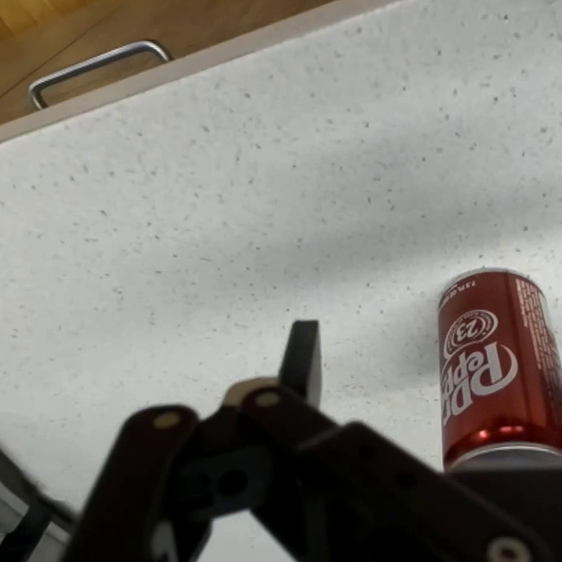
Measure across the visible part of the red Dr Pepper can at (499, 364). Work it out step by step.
Real size ≈ 5.2 cm
Opposite edges: (440, 370), (559, 360)
Apparent size = √((559 − 440)² + (370 − 360)²) = 119 px
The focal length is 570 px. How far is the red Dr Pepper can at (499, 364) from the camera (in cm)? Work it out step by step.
Depth = focal length × real size ÷ apparent size = 570 × 5.2 ÷ 119 = 24.9 cm
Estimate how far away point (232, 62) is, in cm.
23.2
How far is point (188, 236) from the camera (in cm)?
29.3
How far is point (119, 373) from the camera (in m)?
0.37
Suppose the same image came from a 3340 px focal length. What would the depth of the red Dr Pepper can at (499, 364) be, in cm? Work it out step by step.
Depth = focal length × real size ÷ apparent size = 3340 × 5.2 ÷ 119 = 145.9 cm
